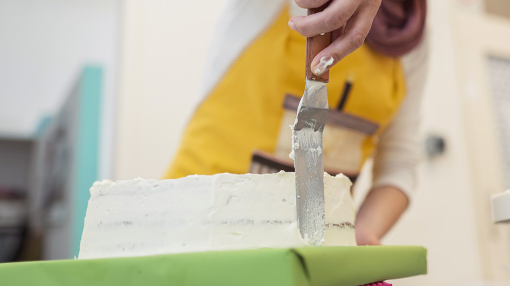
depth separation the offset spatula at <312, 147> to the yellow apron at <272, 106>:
33 centimetres.
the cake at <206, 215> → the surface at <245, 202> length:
4 centimetres.
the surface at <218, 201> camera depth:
67 centimetres.
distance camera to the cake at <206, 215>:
66 centimetres.
